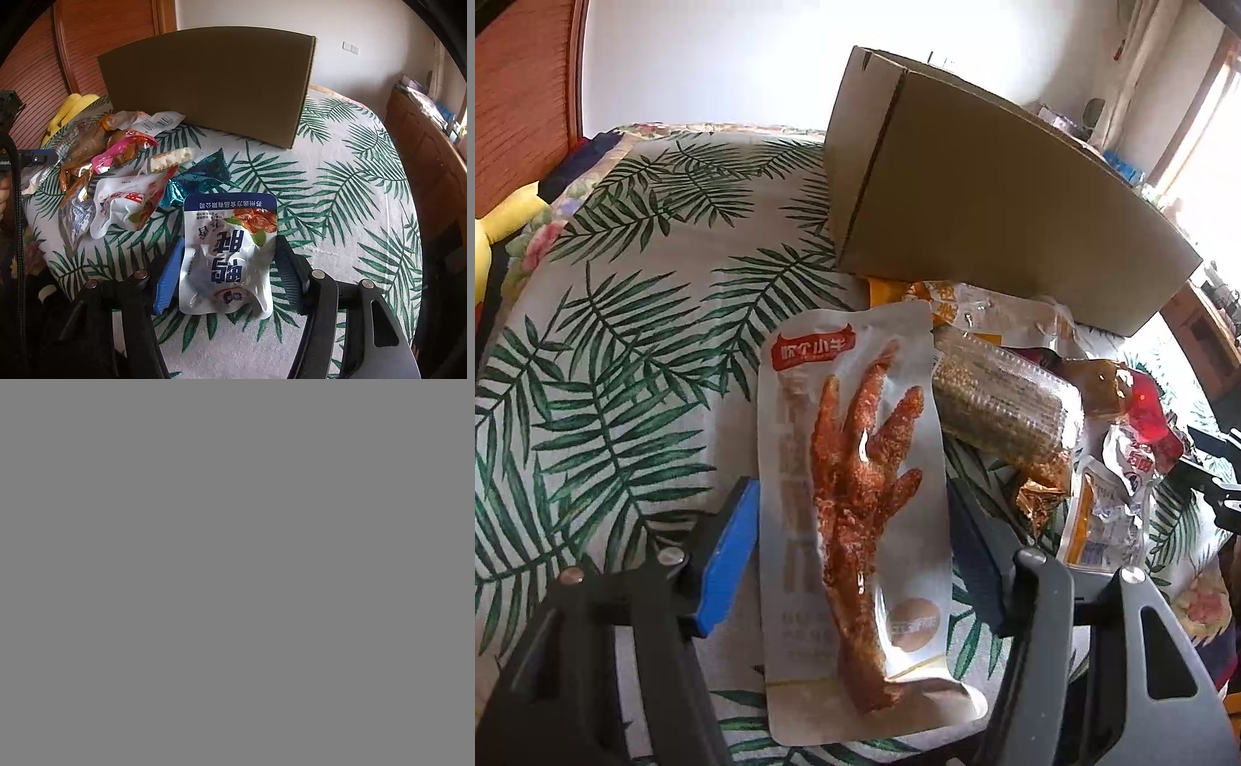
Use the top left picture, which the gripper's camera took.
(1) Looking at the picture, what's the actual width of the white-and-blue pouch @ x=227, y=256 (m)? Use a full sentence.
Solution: The white-and-blue pouch @ x=227, y=256 is roughly 0.056 meters across.
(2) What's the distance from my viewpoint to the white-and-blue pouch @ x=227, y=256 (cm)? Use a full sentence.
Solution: The estimated depth of the white-and-blue pouch @ x=227, y=256 from the camera is 10.0 centimeters.
